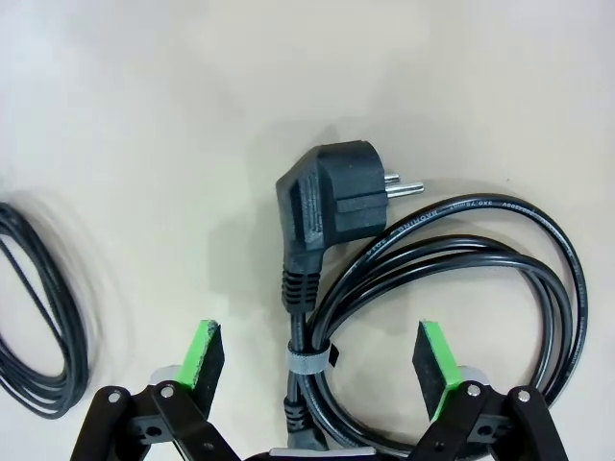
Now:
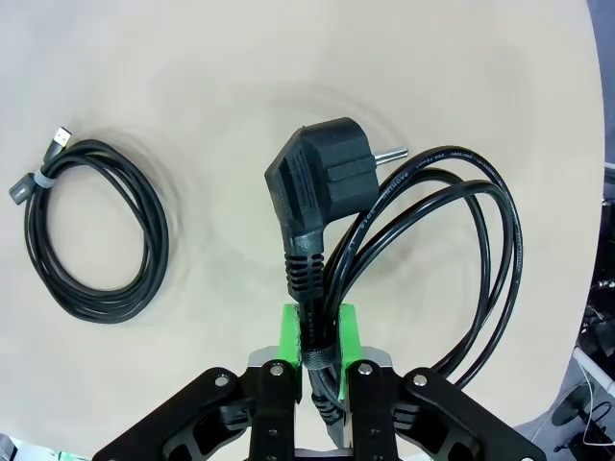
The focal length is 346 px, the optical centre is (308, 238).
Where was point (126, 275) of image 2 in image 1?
[55, 363]
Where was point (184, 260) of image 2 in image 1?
[110, 366]
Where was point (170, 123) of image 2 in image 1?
[80, 194]
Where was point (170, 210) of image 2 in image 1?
[87, 307]
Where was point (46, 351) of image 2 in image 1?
[2, 404]
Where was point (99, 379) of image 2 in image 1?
[49, 445]
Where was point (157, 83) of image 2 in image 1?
[66, 136]
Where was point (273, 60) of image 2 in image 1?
[209, 104]
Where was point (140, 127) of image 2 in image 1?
[51, 195]
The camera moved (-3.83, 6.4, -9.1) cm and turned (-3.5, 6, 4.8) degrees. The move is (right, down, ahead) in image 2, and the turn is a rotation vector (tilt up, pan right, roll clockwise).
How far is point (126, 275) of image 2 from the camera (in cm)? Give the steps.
In image 1: (55, 363)
Lens distortion: too large to triangulate
Depth ~ 26.7 cm
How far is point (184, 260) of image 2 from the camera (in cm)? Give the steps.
In image 1: (110, 366)
Lens distortion: too large to triangulate
Depth ~ 26.5 cm
